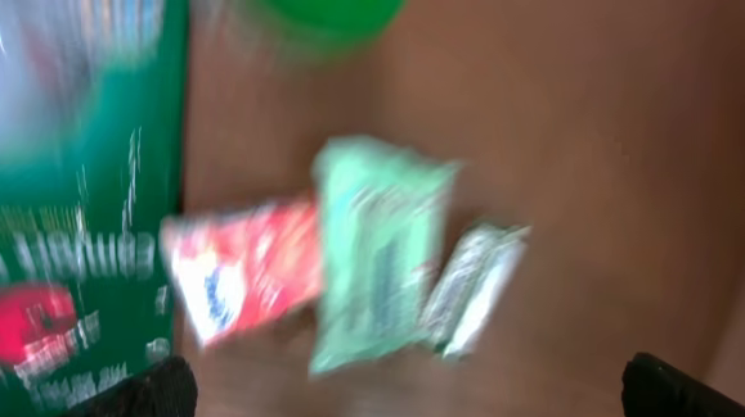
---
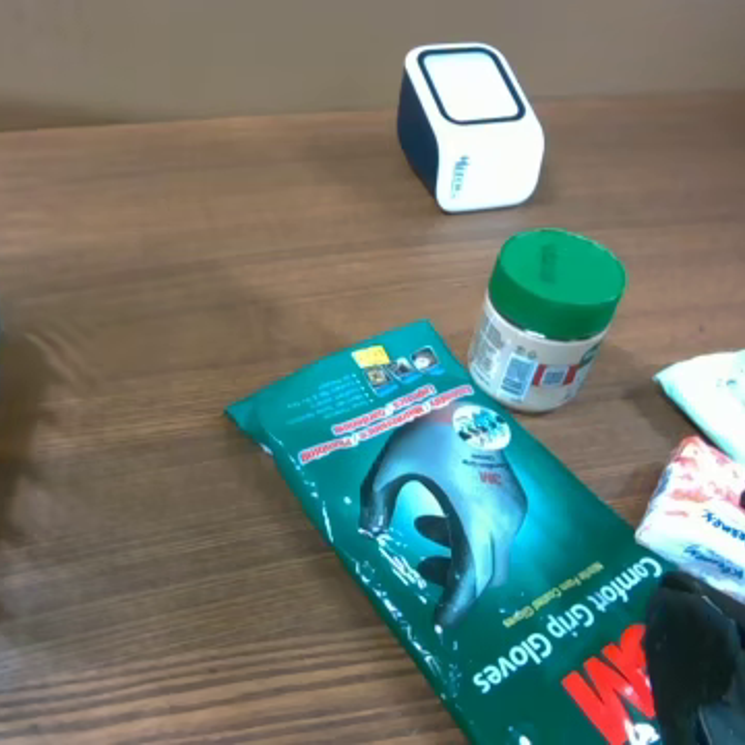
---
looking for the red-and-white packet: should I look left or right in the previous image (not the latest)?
left

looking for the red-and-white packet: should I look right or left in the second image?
right

